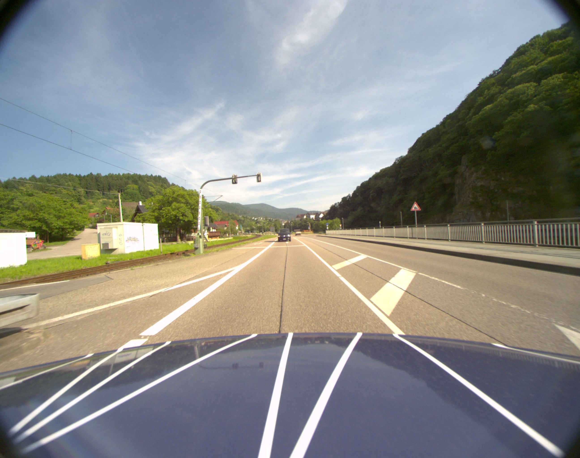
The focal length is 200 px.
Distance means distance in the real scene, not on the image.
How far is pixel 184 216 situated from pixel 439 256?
163 feet

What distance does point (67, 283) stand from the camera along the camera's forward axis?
25.8 feet

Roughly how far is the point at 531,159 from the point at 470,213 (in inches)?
731

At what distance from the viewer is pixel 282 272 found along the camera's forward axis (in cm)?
809

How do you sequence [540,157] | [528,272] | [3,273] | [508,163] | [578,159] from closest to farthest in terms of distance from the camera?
[528,272]
[3,273]
[578,159]
[540,157]
[508,163]

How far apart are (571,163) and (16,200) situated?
414ft

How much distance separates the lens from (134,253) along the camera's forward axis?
19326 millimetres

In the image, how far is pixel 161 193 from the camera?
44750 mm

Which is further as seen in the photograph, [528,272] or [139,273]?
[139,273]

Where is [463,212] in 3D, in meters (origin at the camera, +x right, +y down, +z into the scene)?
(56.47, -6.12, 66.57)

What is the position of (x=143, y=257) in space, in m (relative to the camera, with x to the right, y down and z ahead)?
(-12.96, 2.27, 17.82)

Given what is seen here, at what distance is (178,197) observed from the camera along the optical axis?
1589 inches

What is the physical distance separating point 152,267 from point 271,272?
21.3ft

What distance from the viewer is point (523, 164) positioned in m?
57.3

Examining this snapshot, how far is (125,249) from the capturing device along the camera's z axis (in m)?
19.1

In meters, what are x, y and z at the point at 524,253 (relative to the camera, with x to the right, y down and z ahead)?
(9.51, 0.91, 8.31)

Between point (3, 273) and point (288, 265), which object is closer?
point (288, 265)

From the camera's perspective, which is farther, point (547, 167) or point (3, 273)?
point (547, 167)

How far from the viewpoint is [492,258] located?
7.97 m

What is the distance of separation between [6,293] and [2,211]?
7183cm

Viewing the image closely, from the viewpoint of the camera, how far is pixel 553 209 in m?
51.2

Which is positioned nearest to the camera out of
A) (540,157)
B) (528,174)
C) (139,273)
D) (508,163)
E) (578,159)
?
(139,273)

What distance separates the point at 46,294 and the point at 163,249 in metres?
18.6
